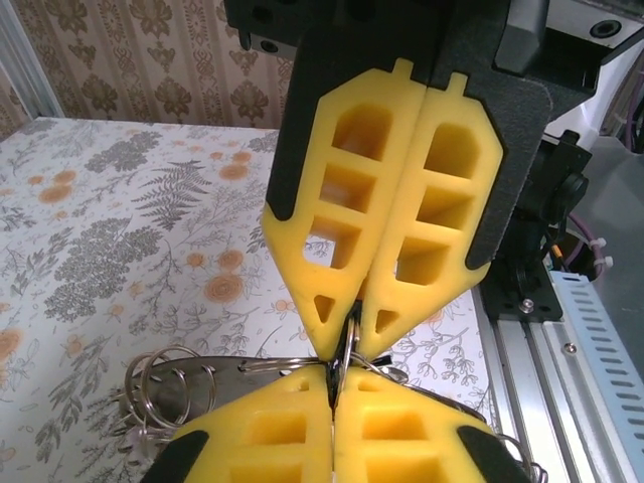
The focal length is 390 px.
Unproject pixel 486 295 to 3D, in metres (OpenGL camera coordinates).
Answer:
(0.161, -0.053, -0.391)

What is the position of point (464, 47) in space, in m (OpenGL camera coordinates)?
(0.028, 0.039, -0.077)

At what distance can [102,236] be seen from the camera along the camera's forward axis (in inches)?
18.18

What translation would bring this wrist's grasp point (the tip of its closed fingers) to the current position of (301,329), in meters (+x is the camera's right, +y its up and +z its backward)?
(-0.024, -0.048, -0.275)

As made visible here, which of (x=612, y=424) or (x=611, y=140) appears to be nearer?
(x=612, y=424)

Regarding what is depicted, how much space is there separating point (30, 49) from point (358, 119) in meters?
0.836

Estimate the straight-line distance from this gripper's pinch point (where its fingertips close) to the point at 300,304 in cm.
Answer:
2.2

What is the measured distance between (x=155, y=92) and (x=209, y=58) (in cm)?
13.0

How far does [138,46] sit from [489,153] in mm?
729

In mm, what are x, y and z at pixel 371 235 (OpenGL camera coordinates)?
(10, 1, -85)

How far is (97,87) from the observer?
0.706 m

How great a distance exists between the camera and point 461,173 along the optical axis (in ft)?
0.285

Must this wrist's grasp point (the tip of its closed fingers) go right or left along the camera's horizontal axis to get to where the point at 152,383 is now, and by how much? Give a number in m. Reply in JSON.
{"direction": "left", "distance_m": 0.120}

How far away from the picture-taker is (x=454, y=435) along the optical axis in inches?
2.42

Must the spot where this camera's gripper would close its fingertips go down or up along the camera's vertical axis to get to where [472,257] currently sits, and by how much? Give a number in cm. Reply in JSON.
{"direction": "up", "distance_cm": 3.1}

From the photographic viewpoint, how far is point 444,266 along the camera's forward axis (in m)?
0.088

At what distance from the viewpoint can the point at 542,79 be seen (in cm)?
10.5

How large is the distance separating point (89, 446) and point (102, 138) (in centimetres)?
50.8

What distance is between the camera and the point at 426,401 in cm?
7.2

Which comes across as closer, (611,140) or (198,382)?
(198,382)

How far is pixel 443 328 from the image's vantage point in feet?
1.214

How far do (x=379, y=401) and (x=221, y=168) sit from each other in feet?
1.770

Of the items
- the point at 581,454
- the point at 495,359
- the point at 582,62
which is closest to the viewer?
the point at 582,62

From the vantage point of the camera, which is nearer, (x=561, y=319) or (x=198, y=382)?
(x=198, y=382)

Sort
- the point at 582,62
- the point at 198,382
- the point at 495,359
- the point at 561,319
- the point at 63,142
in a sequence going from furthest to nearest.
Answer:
the point at 63,142 > the point at 561,319 > the point at 495,359 > the point at 198,382 > the point at 582,62

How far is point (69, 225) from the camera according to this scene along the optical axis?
0.475m

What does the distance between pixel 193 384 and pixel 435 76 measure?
251mm
